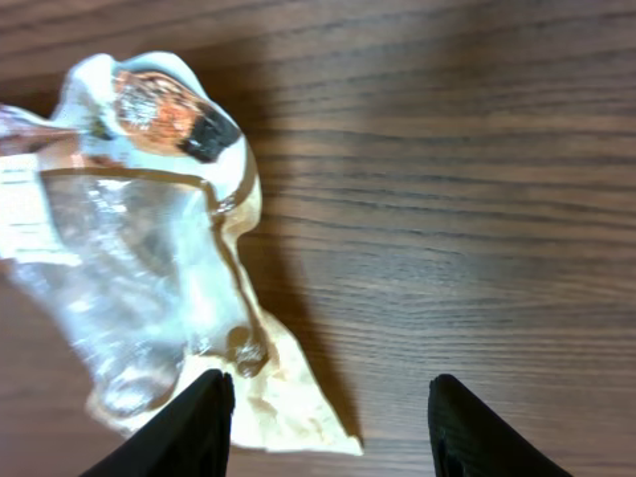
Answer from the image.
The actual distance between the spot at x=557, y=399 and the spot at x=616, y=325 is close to 46 millimeters.
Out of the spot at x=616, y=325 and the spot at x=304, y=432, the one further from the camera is the spot at x=304, y=432.
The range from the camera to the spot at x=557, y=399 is 185 millimeters.
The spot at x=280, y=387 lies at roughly 182 millimeters from the camera.
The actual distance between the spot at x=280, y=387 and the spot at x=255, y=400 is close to 12 millimeters.
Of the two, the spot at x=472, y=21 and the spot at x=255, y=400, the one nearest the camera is the spot at x=472, y=21.
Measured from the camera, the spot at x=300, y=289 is 186 millimeters away.
